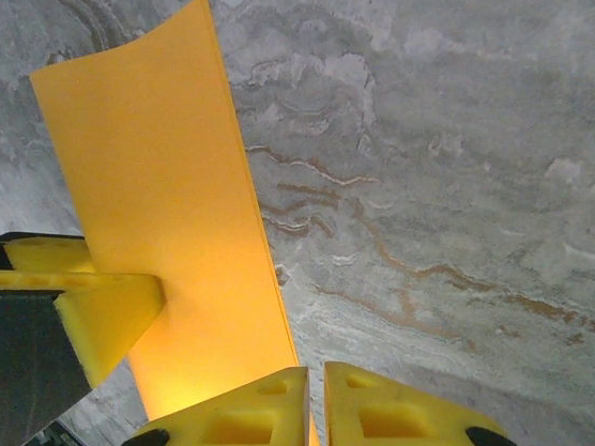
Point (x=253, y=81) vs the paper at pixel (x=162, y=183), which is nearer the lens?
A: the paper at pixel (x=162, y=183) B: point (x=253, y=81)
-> B: point (x=253, y=81)
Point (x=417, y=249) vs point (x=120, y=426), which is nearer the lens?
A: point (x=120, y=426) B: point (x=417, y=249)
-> B: point (x=417, y=249)
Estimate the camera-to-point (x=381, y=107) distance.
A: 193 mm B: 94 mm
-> B: 94 mm
